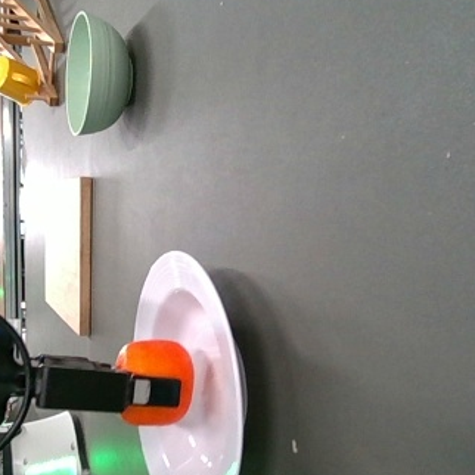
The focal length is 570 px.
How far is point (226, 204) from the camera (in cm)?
44.3
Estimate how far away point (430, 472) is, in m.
0.265
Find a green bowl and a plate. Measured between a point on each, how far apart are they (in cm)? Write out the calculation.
Green bowl: at (98, 80), depth ≈ 59.7 cm
Plate: at (193, 455), depth ≈ 46.9 cm
Difference across the image ≈ 37.4 cm
Depth difference = 59.7 - 46.9 = 12.8 cm
Total distance = √(difference across the image² + depth difference²) = √(37.4² + 12.8²) = 39.5 cm
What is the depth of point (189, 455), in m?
0.474
